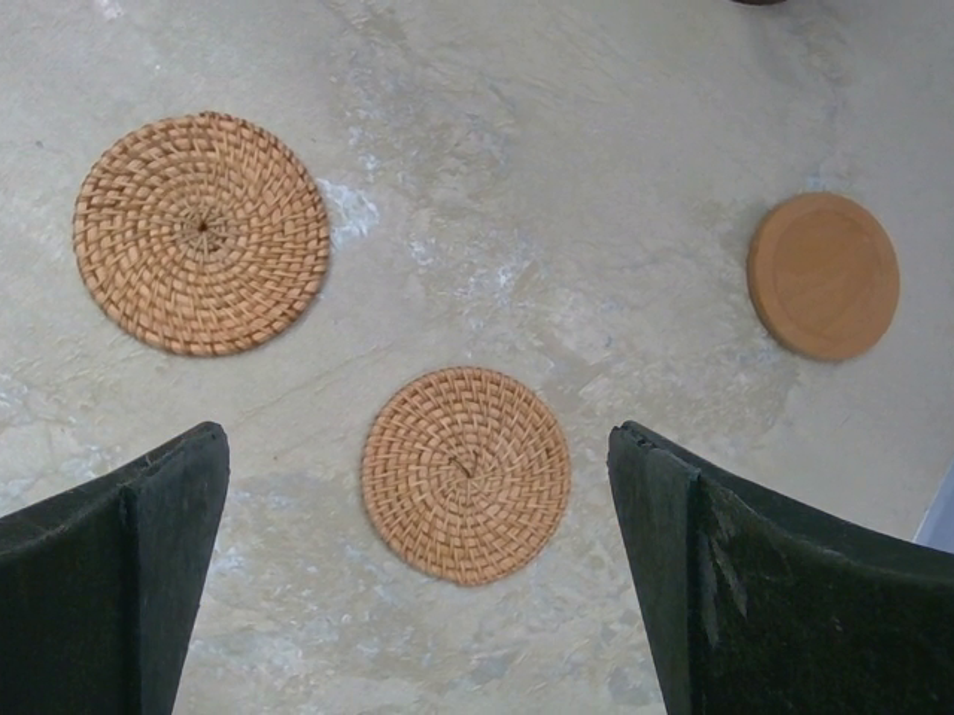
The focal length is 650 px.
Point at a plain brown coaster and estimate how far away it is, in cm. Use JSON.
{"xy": [823, 271], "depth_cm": 33.9}
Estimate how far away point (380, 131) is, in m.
0.304
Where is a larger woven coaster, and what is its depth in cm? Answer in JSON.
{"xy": [467, 461], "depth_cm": 29.8}
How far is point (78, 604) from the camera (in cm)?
8.5
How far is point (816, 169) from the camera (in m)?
0.350
